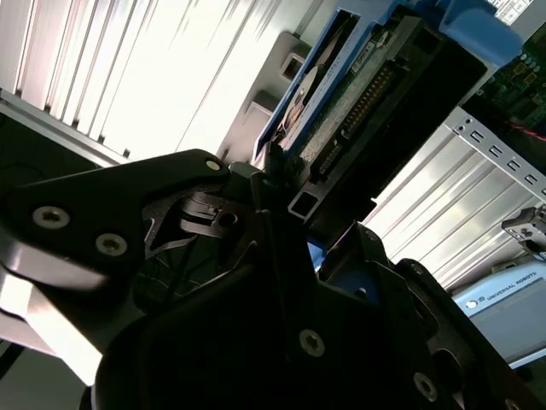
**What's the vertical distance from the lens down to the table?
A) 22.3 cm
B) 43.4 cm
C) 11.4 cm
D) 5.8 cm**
B

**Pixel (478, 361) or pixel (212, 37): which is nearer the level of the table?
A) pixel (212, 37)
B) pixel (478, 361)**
A

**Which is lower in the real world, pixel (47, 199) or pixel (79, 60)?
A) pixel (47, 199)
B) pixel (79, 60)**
B

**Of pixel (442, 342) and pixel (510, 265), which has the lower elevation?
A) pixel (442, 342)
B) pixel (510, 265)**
B

